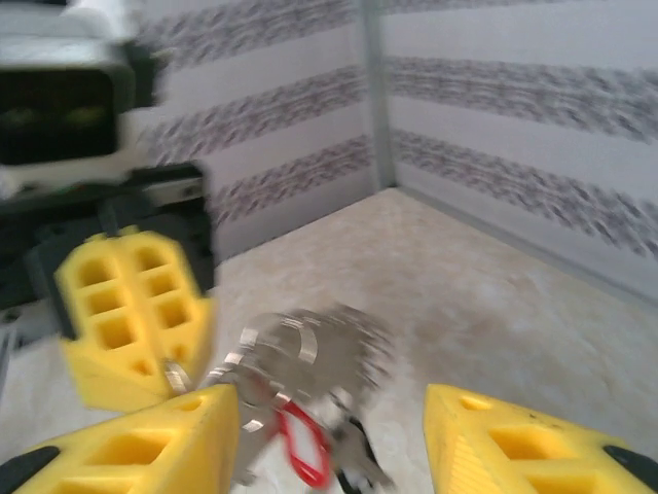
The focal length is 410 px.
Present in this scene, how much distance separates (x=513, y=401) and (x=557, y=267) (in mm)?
228

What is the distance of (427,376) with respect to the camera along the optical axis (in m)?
0.43

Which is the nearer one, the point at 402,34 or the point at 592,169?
the point at 592,169

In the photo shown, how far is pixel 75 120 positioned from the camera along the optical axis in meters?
0.14

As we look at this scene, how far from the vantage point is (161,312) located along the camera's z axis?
141 millimetres

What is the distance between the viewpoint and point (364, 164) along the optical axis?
2.775ft

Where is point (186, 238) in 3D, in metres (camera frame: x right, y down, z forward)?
(-0.056, -0.005, 0.158)

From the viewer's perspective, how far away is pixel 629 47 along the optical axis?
0.40 m

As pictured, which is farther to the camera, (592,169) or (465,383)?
(592,169)

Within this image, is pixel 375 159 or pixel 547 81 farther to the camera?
pixel 375 159

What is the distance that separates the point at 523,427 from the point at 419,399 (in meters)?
0.37

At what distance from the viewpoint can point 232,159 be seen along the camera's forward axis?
2.317 ft

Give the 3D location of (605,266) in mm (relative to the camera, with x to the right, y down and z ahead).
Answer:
(353, 19, 513)

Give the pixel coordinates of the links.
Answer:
(308,345)

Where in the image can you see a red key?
(305,458)

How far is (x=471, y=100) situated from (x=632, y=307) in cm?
35.2

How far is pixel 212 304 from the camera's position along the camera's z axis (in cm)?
14.9

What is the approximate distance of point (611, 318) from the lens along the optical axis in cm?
44.8

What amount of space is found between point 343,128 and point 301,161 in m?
0.11
